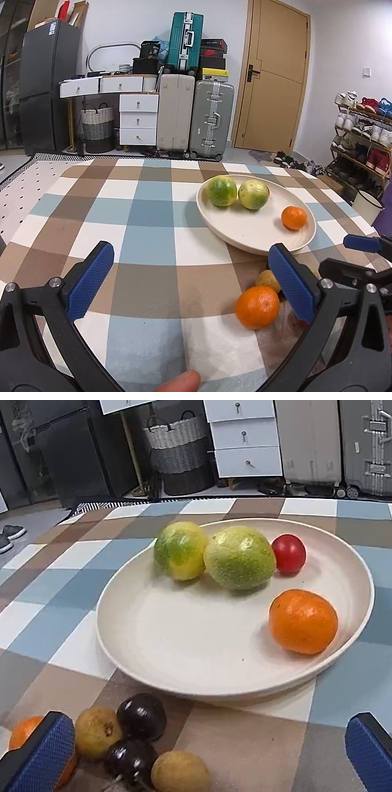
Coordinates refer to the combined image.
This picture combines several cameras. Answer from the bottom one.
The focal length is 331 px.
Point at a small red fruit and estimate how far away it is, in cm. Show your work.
Position in the image: (289, 554)
Edges: (285, 534), (294, 575)
Span in pixels = √((294 - 285)² + (575 - 534)²) = 42 px
Real span ≈ 3.1 cm
Depth = focal length × real span / span in pixels = 331 × 3.1 / 42 = 24.4 cm
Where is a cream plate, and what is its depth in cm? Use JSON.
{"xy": [190, 640], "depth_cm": 21.0}
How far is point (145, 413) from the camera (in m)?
1.654
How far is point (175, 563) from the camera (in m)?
0.235
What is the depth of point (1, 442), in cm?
194.1
